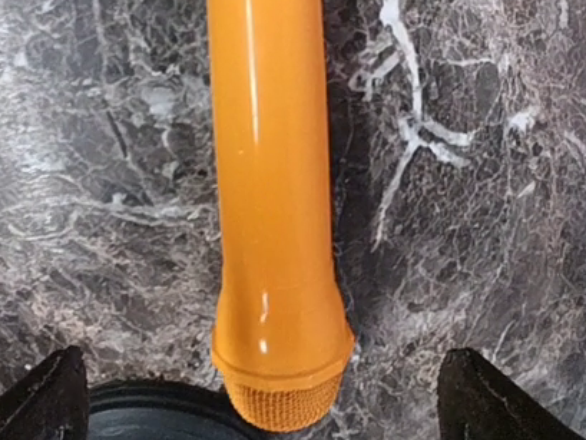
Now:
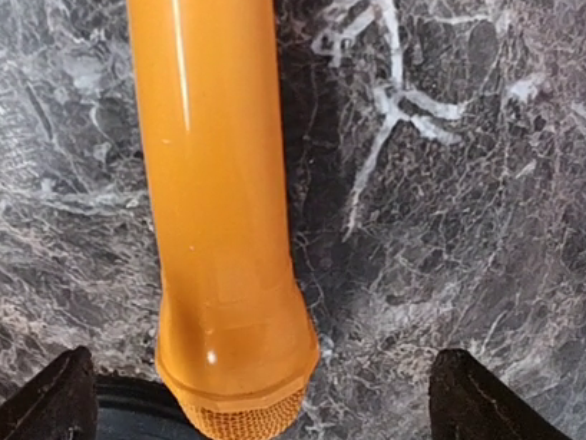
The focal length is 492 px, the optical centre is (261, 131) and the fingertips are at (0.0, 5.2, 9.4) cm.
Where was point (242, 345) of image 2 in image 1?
[290, 330]
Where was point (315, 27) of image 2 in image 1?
[352, 68]
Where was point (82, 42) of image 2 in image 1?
[159, 75]
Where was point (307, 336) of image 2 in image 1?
[344, 328]
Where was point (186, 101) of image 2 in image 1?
[256, 120]
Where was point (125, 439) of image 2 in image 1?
[168, 438]
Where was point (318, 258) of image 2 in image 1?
[350, 267]
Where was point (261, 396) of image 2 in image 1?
[307, 375]
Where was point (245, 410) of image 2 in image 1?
[292, 390]
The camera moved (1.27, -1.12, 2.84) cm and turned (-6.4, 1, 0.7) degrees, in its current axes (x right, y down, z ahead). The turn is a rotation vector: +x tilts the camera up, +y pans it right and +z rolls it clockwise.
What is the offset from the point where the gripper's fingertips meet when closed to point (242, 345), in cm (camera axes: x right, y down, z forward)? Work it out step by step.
Match in image 1: (290, 330)
Lens distortion: large, but it mostly cancels out here
With the camera's turn undone = (290, 330) rotated by (6.4, -1, -0.7) degrees = (282, 268)
Parallax in y = 268 - 345 = -77 px
Pixels from centre = 268 - 131 = 137 px
Depth = (focal length * move down - pixels from centre * move ahead) / parallax = (492 * (-1.12) - 137 * 2.84) / (-77) = (-551.04 - 389.08) / (-77) = -940.12 / (-77) = 12.2 cm
Right of the camera ≈ -0.5 cm
Down from the camera ≈ 5.7 cm
From the fingertips = (right, down, depth) - fingertips = (-0.5, 5.7, 12.2) - (0.0, 5.2, 9.4) = (-0.5, 0.5, 2.8) cm
Between the fingers? no
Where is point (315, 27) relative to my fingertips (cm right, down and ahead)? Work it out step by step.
Match in image 1: (352, 68)
Lens distortion: small
With the camera's turn undone = (352, 68) rotated by (6.4, -1, -0.7) degrees = (344, 10)
Parallax in x = 344 - 315 = 29 px
Pixels from centre = 344 - 261 = 83 px
Depth = (focal length * move right - pixels from centre * move ahead) / parallax = (492 * 1.27 - 83 * 2.84) / 29 = (624.84 - 235.72) / 29 = 389.12 / 29 = 13.4 cm
Right of the camera = (x - centre x) * depth / focal length = (315 - 261) * 13.4 / 492 = 1.5 cm
Down from the camera = (y - centre y) * depth / focal length = (27 - 131) * 13.4 / 492 = -2.8 cm
From the fingertips = (right, down, depth) - fingertips = (1.5, -2.8, 13.4) - (0.0, 5.2, 9.4) = (1.5, -8.0, 4.0) cm
Between the fingers? no
